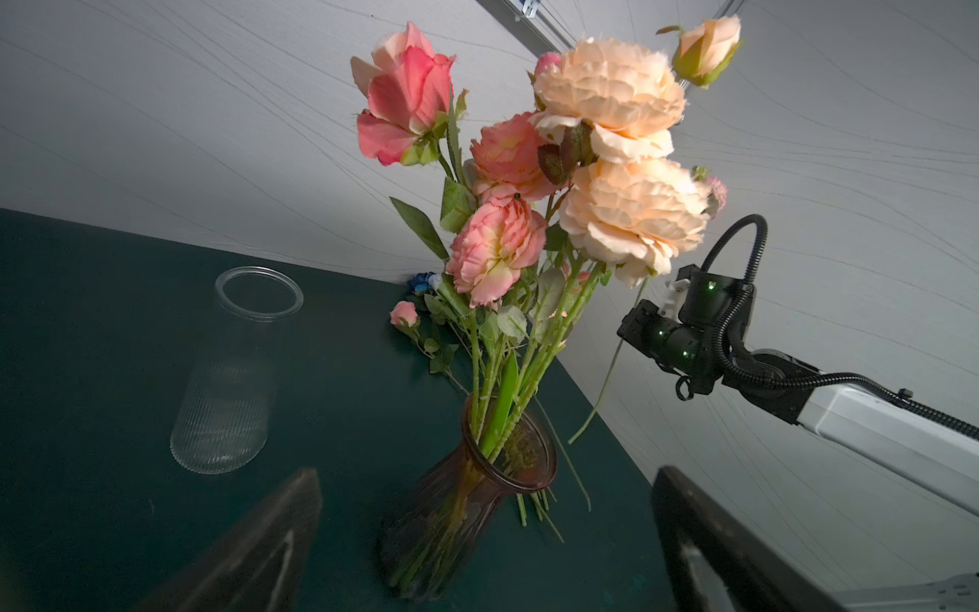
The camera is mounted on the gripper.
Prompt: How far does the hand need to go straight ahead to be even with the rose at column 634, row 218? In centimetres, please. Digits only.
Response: 10.1

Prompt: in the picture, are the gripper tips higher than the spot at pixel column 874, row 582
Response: yes

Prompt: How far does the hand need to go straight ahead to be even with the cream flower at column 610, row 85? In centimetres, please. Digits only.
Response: 11.3

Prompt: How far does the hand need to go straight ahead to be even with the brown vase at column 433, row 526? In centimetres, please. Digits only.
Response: 13.5

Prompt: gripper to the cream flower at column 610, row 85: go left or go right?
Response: right

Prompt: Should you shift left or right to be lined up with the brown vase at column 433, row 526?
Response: left

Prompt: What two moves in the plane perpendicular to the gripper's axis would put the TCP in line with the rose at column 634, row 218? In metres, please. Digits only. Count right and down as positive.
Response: [+0.075, -0.044]

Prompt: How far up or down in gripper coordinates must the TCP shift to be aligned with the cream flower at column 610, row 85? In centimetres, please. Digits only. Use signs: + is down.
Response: -9.7

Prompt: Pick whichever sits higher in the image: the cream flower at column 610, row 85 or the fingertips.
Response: the cream flower at column 610, row 85

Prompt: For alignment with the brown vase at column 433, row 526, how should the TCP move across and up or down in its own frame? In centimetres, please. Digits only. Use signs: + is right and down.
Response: [-4.3, +23.7]

